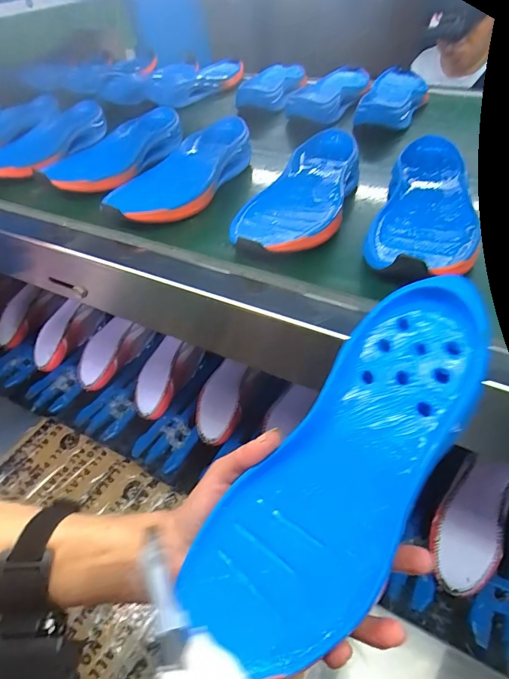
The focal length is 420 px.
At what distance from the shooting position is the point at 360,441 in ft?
0.821

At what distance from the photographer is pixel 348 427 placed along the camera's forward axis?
25.3 cm

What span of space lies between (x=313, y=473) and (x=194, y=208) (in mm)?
340

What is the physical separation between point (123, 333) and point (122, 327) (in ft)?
0.058

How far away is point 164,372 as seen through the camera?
2.609 feet

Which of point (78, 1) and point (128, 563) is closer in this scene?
point (128, 563)

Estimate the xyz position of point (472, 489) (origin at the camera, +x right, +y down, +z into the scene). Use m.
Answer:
(0.295, 0.203, 0.571)

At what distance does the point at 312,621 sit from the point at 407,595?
0.412 metres

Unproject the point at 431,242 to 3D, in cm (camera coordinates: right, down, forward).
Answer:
(16.3, -9.0, 39.0)

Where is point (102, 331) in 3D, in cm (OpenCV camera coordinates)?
(-31.7, -1.6, 87.7)

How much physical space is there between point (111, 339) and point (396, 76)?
2.357 feet

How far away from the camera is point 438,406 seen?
0.245 meters

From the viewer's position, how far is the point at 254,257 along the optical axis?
16.17 inches

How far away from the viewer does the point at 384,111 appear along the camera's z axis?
60.1 centimetres

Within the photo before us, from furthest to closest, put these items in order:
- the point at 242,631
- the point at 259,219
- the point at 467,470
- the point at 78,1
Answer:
the point at 78,1 → the point at 467,470 → the point at 259,219 → the point at 242,631

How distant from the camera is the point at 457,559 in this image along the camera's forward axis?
1.826 ft

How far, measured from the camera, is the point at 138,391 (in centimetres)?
80.2

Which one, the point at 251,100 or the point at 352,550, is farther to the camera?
the point at 251,100

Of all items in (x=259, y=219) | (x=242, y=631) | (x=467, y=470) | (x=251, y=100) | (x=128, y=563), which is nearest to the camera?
(x=242, y=631)

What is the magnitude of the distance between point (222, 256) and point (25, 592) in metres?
0.316

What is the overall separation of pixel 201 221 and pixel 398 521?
1.225 ft

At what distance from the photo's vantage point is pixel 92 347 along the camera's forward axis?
2.828ft
